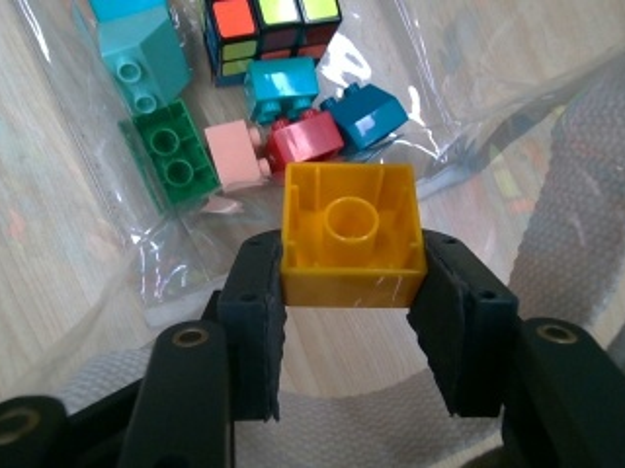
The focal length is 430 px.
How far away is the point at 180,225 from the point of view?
0.222m

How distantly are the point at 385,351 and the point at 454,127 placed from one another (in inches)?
5.46

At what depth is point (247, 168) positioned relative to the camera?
199mm

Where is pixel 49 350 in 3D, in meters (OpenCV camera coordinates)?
(-0.130, 0.058, 0.209)

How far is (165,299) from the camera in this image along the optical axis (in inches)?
8.65

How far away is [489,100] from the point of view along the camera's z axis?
26.0 centimetres

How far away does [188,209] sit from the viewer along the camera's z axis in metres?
0.222

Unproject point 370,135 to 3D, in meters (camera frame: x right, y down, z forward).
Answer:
(0.029, -0.049, 0.210)

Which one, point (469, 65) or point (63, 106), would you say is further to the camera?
point (469, 65)

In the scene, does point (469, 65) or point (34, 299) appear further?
point (469, 65)

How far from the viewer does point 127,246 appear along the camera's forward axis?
8.55 inches

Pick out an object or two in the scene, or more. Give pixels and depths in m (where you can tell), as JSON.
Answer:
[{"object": "yellow-orange brick", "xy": [350, 234]}, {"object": "green brick", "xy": [166, 155], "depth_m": 0.198}, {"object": "puzzle cube", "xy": [272, 24], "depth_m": 0.175}]

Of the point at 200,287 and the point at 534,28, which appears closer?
the point at 200,287

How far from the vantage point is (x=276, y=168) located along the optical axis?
209 mm

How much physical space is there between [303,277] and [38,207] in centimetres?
18.1

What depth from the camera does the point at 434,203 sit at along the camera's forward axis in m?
0.250

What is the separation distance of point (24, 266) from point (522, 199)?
0.918ft

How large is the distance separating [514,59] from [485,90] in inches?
1.19
